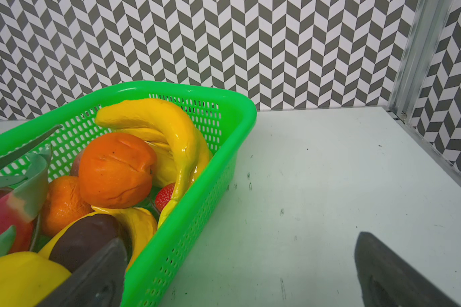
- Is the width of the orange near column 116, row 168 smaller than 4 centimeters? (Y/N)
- N.
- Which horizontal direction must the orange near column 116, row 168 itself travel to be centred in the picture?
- Right.
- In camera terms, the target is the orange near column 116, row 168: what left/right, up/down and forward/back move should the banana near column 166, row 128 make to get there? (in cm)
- 4.1 centimeters left, 3.5 centimeters down and 2.8 centimeters back.
